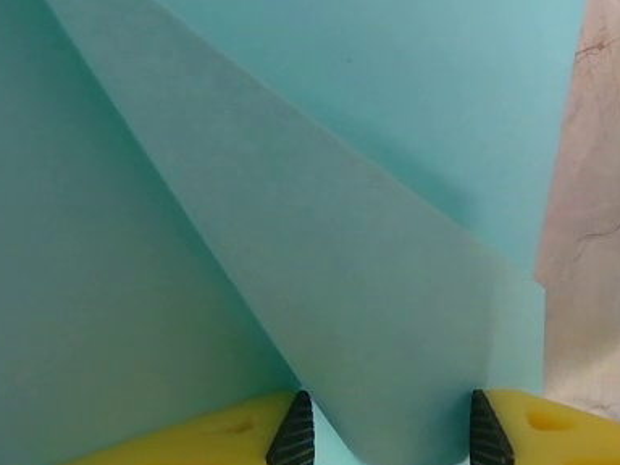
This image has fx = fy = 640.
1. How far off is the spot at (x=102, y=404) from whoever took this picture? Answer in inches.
2.9 inches or so.
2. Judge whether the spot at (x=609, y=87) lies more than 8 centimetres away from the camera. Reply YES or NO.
YES
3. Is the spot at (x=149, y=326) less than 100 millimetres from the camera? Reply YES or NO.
YES
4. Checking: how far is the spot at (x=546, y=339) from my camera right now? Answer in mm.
Maybe 144 millimetres.
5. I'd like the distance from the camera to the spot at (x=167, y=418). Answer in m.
Approximately 0.081 metres.
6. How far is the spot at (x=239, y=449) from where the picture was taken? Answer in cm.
About 7.5 centimetres.
